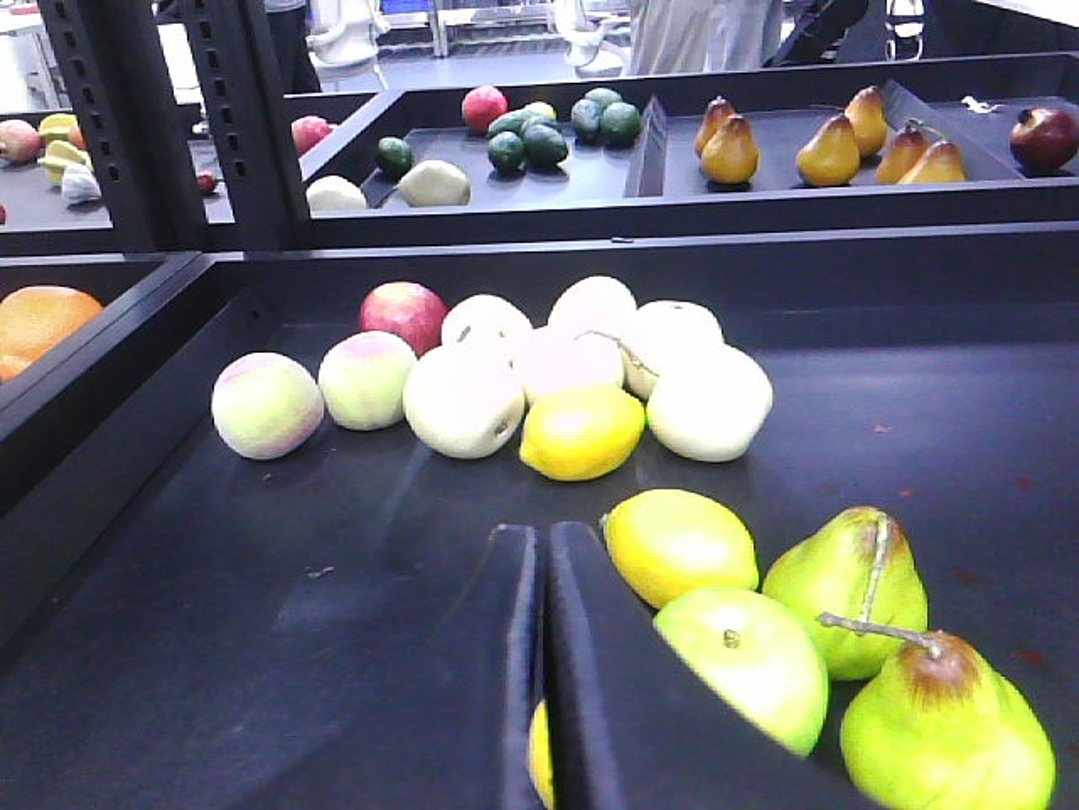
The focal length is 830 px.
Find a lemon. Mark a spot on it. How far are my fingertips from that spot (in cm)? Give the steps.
Where the fingertips would meet: pixel (536, 587), depth ≈ 12.0 cm
Lemon: pixel (579, 434), depth ≈ 54.9 cm
Ahead = object depth - fingertip depth = 54.9 - 12.0 = 42.9 cm
Right of the fingertips ≈ 2.9 cm
Down from the fingertips ≈ 0.7 cm
Total distance = √(ahead² + right² + down²) = √(42.9² + 2.9² + 0.7²) = 43.0 cm
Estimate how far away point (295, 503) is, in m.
0.58
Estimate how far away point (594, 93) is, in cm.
144.5
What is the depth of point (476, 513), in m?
0.56
